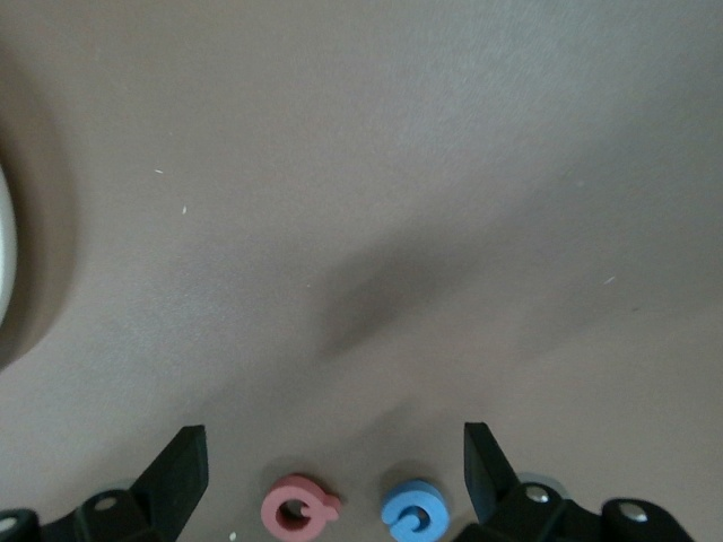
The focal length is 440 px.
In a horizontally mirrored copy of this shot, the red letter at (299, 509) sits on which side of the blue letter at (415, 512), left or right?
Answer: Right.
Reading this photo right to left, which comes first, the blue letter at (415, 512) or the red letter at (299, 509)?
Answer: The blue letter.
